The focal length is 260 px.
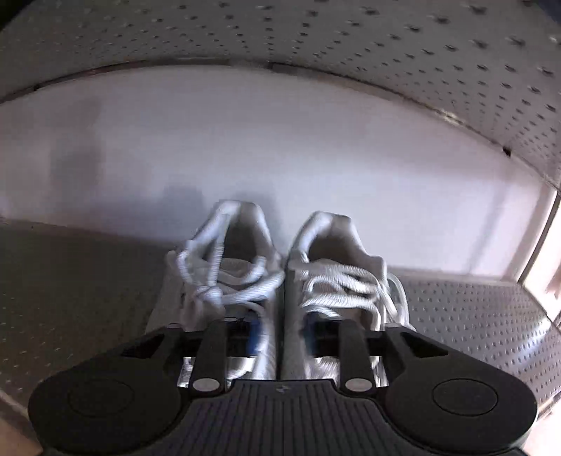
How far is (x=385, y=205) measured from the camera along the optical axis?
1.083ft

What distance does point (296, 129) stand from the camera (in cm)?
28.7

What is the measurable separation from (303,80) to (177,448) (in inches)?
12.72

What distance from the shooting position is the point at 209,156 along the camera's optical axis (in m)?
0.30

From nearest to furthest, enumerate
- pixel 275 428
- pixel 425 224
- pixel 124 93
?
pixel 275 428, pixel 124 93, pixel 425 224

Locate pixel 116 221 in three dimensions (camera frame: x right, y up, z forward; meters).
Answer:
(-0.245, 0.034, 0.316)

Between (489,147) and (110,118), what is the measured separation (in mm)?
558

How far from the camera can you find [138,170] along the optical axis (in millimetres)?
293

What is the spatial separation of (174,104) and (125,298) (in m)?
0.23

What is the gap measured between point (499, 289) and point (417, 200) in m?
0.28

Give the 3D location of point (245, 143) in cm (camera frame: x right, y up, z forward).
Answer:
(-4.8, 12.2, 29.2)

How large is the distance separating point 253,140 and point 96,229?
274mm

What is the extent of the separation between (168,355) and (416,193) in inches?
13.92

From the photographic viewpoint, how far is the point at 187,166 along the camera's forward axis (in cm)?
29.8

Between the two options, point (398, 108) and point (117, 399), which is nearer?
point (117, 399)

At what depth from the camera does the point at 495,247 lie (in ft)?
1.22

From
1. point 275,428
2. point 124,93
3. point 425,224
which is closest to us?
point 275,428

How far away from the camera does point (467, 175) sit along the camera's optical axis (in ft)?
1.03

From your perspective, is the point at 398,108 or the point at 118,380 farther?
the point at 398,108

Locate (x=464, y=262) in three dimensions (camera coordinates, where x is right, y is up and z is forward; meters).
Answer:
(0.313, -0.030, 0.376)

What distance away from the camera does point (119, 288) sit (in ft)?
0.80

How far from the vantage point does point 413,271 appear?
380mm

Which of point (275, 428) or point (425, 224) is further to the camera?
point (425, 224)
